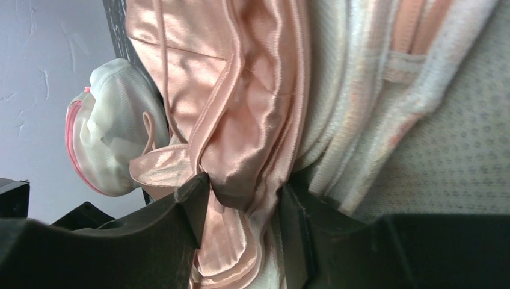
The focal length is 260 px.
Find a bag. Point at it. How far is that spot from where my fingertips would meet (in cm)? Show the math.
Where the fingertips would meet: pixel (241, 178), depth ≈ 14.9 cm
Bag: pixel (107, 138), depth ≈ 28.4 cm
Ahead = object depth - fingertip depth = 28.4 - 14.9 = 13.5 cm
Right of the fingertips ≈ -15.5 cm
Down from the fingertips ≈ -2.7 cm
Straight-line distance = √(ahead² + right² + down²) = √(13.5² + (-15.5)² + (-2.7)²) = 20.7 cm
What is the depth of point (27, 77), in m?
0.530
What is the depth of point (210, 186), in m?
0.138
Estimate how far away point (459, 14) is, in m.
0.070
